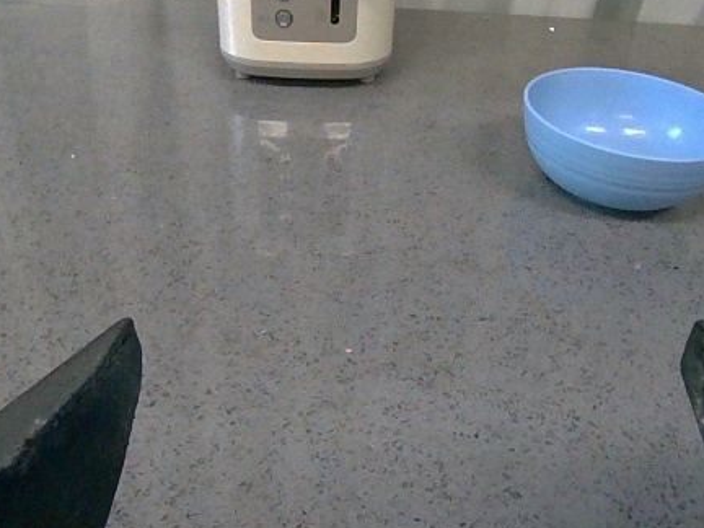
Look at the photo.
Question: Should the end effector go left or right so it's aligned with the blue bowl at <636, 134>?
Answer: Right.

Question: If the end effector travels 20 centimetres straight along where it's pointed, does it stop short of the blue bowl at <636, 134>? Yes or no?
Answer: Yes.

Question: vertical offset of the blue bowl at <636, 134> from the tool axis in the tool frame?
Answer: 11.4 centimetres down.

